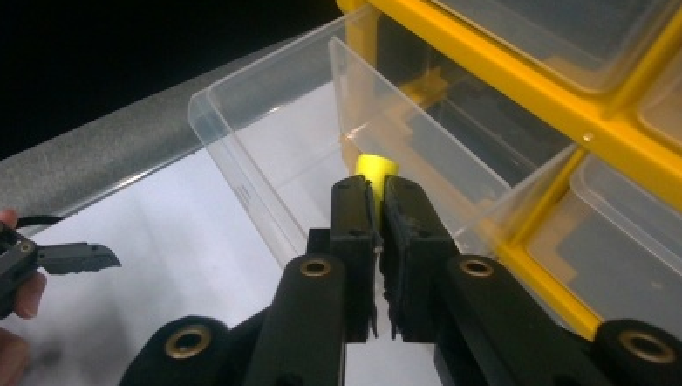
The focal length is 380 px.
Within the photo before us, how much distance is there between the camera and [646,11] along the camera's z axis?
0.10m

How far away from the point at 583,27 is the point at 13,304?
0.31m

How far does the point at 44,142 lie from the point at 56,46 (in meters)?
0.34

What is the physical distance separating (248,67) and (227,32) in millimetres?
1140

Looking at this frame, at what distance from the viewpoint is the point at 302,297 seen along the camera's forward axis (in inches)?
2.47

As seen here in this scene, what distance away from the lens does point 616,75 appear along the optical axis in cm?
11.2

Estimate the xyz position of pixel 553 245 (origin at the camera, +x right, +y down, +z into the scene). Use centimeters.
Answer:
(9.8, 2.4, 17.5)

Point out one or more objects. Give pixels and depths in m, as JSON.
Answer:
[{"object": "yellow earplug", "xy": [374, 172], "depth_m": 0.121}]

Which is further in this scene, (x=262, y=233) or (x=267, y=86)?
(x=267, y=86)

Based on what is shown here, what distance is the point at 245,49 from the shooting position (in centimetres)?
125.7

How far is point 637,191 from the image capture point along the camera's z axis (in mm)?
121

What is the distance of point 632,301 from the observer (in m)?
0.15

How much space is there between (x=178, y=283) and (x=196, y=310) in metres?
0.03

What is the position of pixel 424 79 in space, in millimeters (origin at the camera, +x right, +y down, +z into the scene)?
(57, -78, 259)

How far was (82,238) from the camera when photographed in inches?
14.00

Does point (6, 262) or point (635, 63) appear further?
point (6, 262)

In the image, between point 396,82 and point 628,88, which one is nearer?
point 628,88

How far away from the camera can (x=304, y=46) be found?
0.18m
